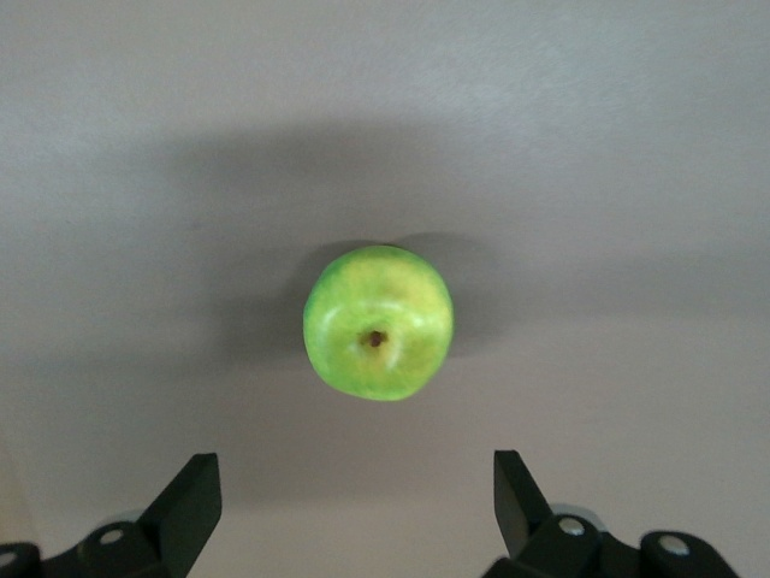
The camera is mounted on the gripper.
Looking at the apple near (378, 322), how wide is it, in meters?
0.074
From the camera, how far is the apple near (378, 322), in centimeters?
22.4
